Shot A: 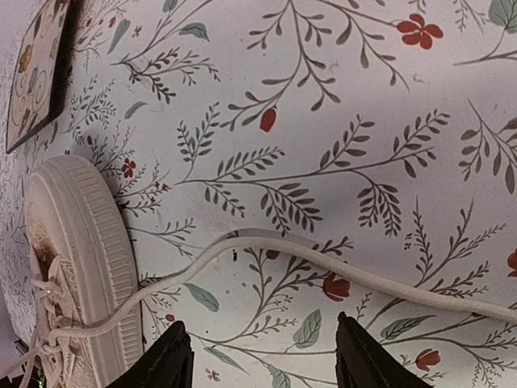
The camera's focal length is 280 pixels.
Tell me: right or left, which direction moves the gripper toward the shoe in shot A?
left

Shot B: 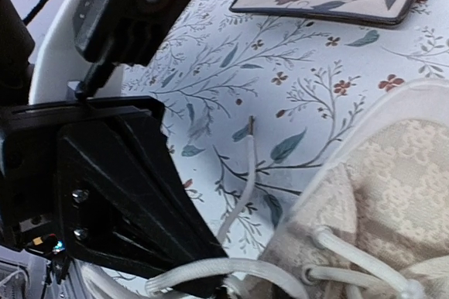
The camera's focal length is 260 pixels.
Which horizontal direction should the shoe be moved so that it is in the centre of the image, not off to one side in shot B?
left

